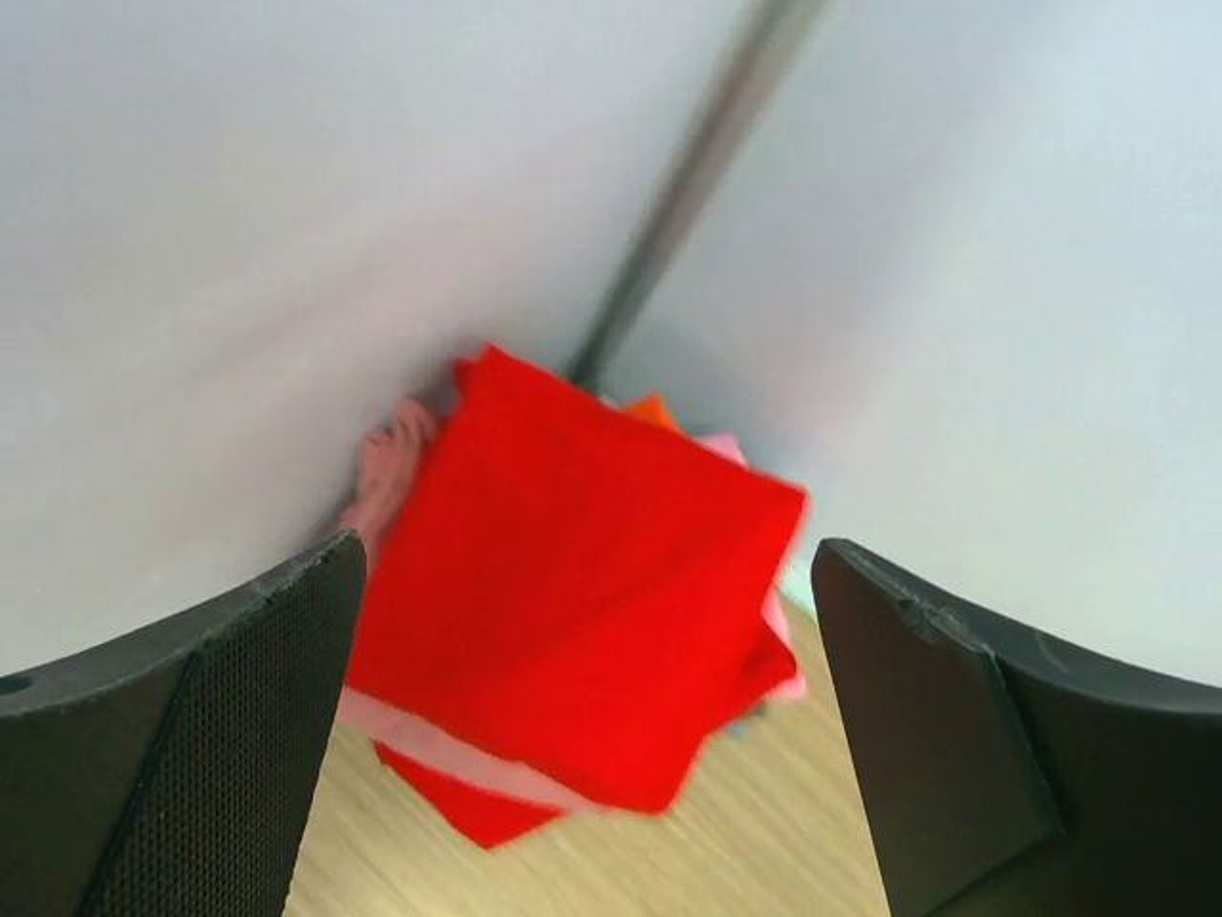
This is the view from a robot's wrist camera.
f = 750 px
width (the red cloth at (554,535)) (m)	0.25
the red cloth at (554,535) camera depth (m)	0.43
